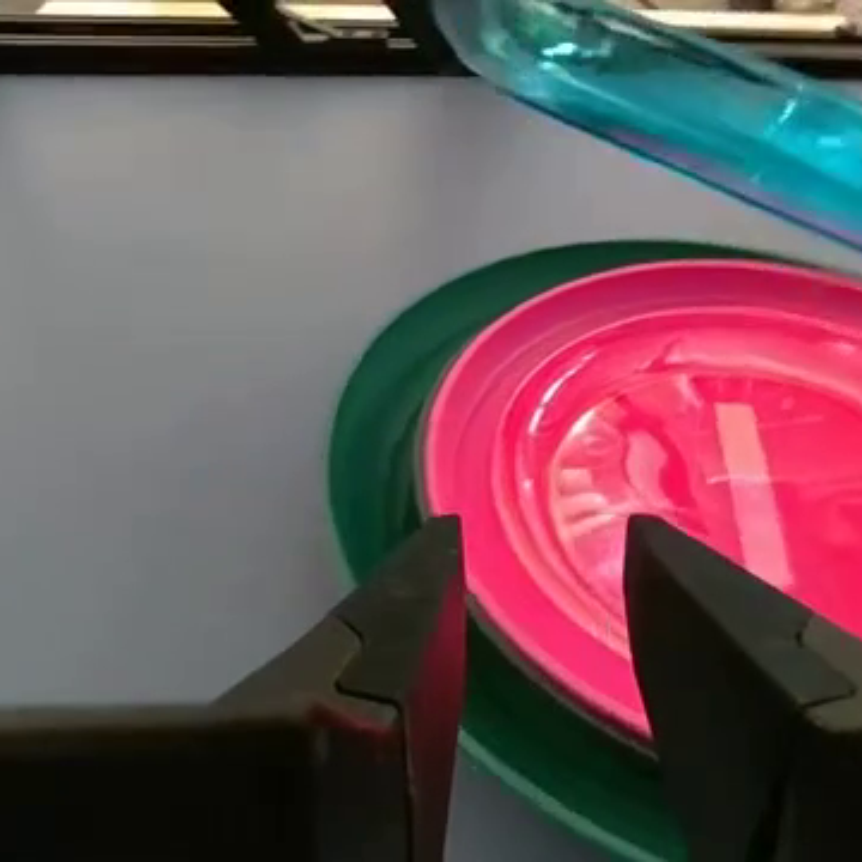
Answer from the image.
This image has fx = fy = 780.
To blur out the part of the large dark green plate at pixel (585, 779) for privacy, which half of the image can stay sharp, left or right?
Answer:
Left
Ignoring the half of the frame that the part of the large dark green plate at pixel (585, 779) is missing from, which half remains to look at, left or right?
Answer:
Right
